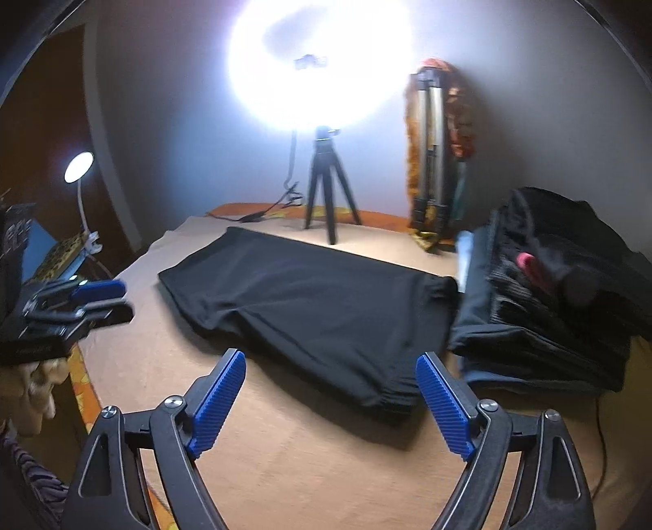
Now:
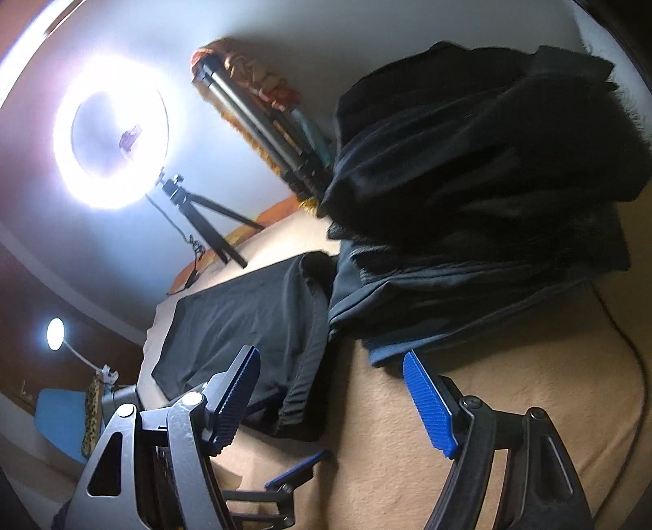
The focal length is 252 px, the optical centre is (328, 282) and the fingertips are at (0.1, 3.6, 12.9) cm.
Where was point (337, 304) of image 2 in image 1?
[470, 325]
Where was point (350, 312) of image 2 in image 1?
[486, 336]
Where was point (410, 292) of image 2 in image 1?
[526, 342]
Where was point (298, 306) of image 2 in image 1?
[410, 309]
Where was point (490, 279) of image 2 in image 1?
[569, 358]
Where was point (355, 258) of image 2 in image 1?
[503, 304]
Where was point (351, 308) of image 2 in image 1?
[487, 333]
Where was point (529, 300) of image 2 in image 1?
[569, 384]
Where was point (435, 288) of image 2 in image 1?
[541, 348]
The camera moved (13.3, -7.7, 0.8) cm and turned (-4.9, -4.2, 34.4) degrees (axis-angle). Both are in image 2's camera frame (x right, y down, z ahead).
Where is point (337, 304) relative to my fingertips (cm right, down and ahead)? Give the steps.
Match in image 1: (470, 325)
Lens distortion: too large to triangulate
Depth ≈ 18.0 cm
Right of the camera = (x - centre x) · depth / focal length = (337 - 328) · 18.0 / 252 = 0.6 cm
Down from the camera = (y - centre y) · depth / focal length = (304 - 282) · 18.0 / 252 = 1.6 cm
From the fingertips = (right, down, depth) - fingertips = (0.6, 1.6, 18.0) - (0.1, 3.6, 12.9) = (0.5, -2.0, 5.1) cm
Between the fingers? no
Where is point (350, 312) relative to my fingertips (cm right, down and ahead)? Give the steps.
Match in image 1: (486, 336)
Lens distortion: too large to triangulate
Depth ≈ 16.5 cm
Right of the camera = (x - centre x) · depth / focal length = (350 - 328) · 16.5 / 252 = 1.4 cm
Down from the camera = (y - centre y) · depth / focal length = (312 - 282) · 16.5 / 252 = 2.0 cm
From the fingertips = (right, down, depth) - fingertips = (1.4, 2.0, 16.5) - (0.1, 3.6, 12.9) = (1.3, -1.6, 3.6) cm
Between the fingers? no
